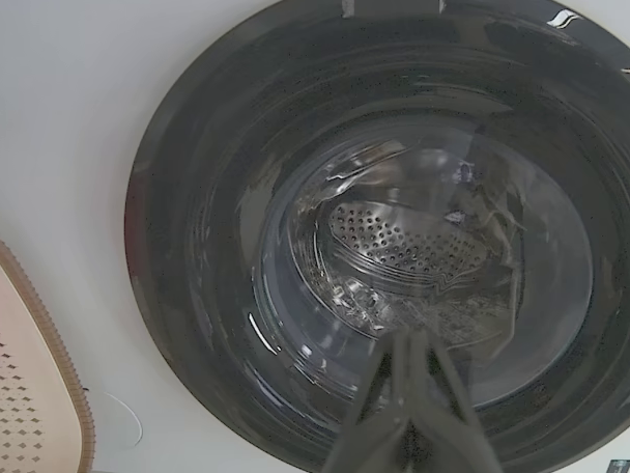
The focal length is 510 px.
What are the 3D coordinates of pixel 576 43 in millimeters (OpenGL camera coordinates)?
(169, 128, -311)

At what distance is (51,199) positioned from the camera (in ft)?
1.633

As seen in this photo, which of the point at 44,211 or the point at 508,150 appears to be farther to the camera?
the point at 44,211

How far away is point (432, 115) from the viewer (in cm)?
37.5

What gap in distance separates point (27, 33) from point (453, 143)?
328 mm

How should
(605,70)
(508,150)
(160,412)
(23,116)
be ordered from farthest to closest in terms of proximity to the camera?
(160,412) → (23,116) → (508,150) → (605,70)

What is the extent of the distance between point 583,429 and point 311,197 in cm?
34.4

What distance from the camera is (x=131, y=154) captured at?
45.7 cm

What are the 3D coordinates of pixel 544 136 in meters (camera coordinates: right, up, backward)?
(0.167, 0.075, -0.352)

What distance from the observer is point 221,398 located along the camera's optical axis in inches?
20.77

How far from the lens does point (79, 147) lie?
46.3 cm

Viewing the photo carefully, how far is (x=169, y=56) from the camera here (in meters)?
0.404

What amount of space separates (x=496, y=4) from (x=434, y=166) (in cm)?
13.9

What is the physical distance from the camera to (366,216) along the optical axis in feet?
1.537

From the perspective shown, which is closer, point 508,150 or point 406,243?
point 508,150

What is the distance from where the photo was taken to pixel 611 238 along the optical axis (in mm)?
363

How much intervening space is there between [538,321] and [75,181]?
43.4 cm

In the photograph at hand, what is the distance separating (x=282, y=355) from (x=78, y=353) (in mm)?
242

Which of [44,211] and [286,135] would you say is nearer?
[286,135]

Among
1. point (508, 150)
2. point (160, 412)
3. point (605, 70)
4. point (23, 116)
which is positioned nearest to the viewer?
point (605, 70)

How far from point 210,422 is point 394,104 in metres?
0.441

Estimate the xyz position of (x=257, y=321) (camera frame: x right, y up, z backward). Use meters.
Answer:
(-0.054, -0.081, -0.497)

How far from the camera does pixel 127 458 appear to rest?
691 mm
